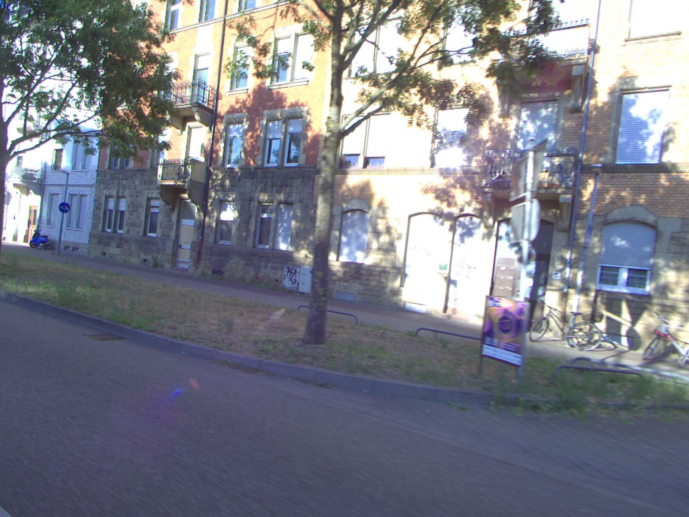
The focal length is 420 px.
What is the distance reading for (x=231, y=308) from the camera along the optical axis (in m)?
10.9

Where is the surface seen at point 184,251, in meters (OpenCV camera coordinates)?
(-8.12, -0.34, 21.20)

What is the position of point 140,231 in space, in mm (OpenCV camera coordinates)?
(-11036, -1412, 22593)

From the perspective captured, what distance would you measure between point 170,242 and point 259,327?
14.8m

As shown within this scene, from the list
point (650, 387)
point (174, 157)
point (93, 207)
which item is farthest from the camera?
point (93, 207)

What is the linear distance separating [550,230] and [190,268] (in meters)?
15.6

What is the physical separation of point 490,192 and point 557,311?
395 centimetres

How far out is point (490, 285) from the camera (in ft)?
45.7

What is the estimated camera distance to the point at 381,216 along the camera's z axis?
15.9 meters

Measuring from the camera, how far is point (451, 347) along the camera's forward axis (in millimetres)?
8631

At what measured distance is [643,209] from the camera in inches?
480

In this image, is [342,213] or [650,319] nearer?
[650,319]

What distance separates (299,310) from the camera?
38.2 ft

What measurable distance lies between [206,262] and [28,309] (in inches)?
464

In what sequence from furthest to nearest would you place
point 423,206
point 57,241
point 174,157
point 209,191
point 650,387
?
point 57,241 → point 174,157 → point 209,191 → point 423,206 → point 650,387

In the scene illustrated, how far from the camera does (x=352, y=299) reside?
53.2 ft

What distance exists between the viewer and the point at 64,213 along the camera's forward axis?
915 inches

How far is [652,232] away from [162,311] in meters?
13.0

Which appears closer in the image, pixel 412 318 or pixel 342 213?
pixel 412 318

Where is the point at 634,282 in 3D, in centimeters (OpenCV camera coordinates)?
(824, 66, 1242)

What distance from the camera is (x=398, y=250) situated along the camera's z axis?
51.0 ft

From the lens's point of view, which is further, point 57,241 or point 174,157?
point 57,241

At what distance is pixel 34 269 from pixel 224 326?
11.3 m
